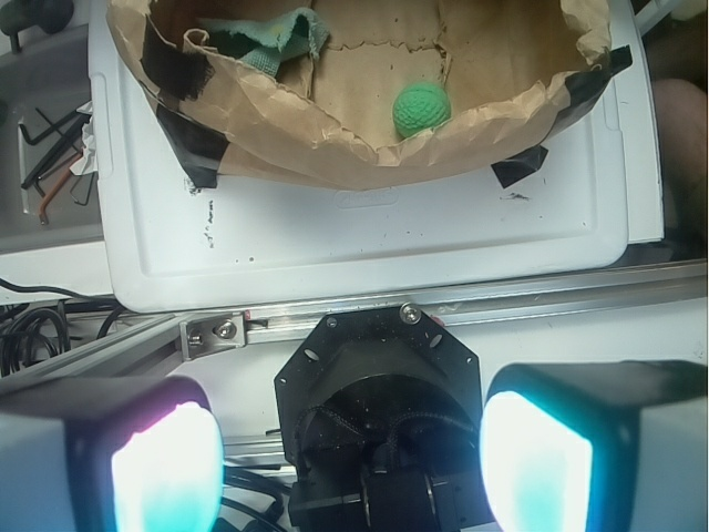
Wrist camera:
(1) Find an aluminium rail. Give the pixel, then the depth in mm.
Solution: (299, 321), 292 mm
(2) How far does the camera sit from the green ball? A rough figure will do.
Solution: That's 247 mm.
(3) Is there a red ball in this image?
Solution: No.
